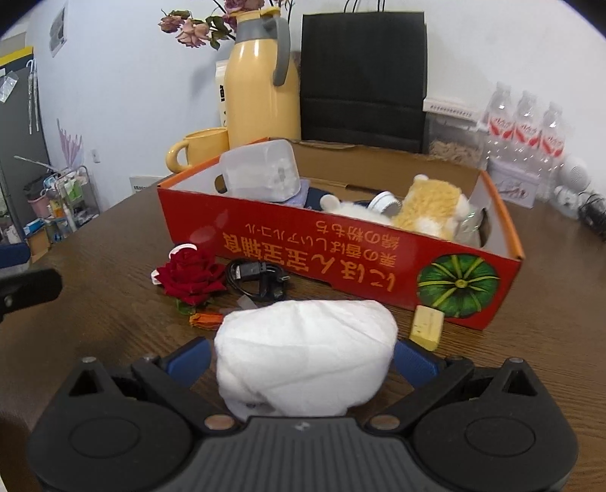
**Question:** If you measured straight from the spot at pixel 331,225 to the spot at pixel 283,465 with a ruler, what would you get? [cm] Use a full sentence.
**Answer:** The distance from the spot at pixel 331,225 to the spot at pixel 283,465 is 16.6 cm.

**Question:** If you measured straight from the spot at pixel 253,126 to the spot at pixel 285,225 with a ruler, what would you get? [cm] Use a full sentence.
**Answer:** The distance from the spot at pixel 253,126 to the spot at pixel 285,225 is 32.5 cm.

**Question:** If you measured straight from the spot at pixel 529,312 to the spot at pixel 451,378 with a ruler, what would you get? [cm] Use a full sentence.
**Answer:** The distance from the spot at pixel 529,312 to the spot at pixel 451,378 is 21.3 cm.

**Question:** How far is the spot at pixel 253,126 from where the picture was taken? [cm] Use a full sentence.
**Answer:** The range from the camera to the spot at pixel 253,126 is 43.8 cm.

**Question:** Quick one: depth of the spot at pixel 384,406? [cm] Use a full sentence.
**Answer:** From the lens, the spot at pixel 384,406 is about 14.7 cm away.

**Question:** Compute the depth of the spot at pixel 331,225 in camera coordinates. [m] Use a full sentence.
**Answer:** The spot at pixel 331,225 lies at roughly 0.193 m from the camera.

